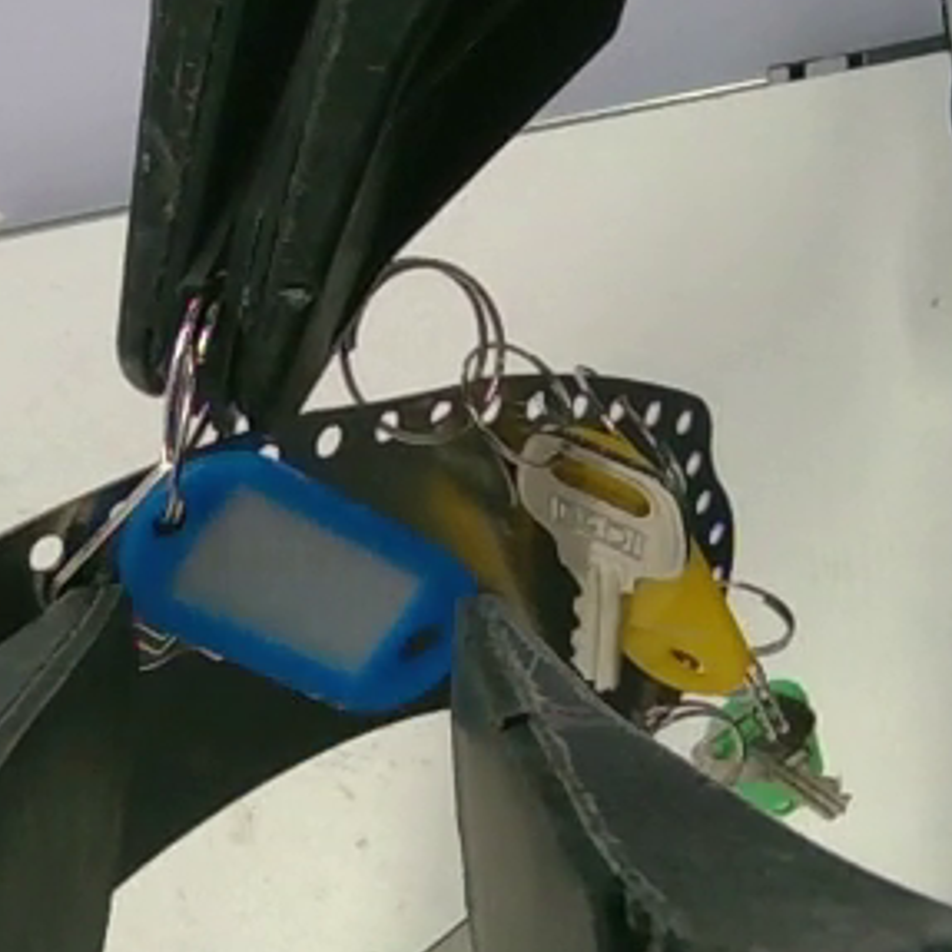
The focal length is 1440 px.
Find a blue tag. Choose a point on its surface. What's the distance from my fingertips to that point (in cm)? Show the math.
Where the fingertips would meet: pixel (287, 619), depth ≈ 14.9 cm
Blue tag: pixel (290, 585), depth ≈ 15.4 cm
Forward = object depth - fingertip depth = 15.4 - 14.9 = 0.5 cm
Right of the fingertips ≈ 0.0 cm
Down from the fingertips ≈ -0.3 cm
Distance = √(forward² + right² + down²) = √(0.5² + 0.0² + (-0.3)²) = 0.6 cm
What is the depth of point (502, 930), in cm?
10.0
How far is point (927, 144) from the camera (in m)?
0.65
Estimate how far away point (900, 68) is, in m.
0.70
